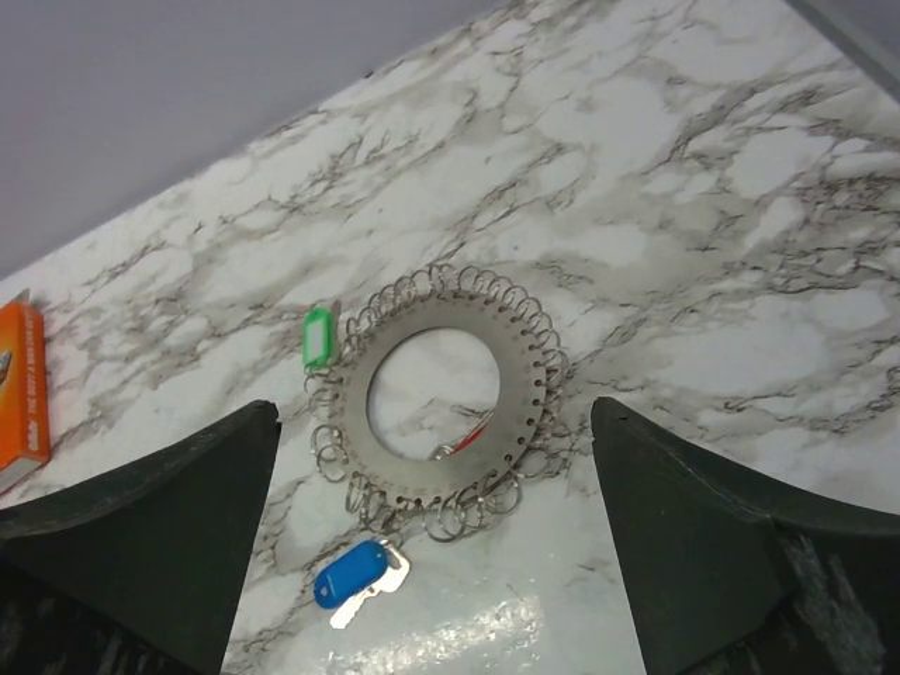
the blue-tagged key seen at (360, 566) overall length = 0.048m.
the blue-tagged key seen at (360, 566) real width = 0.021m.
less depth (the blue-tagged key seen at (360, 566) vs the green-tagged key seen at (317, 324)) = The blue-tagged key.
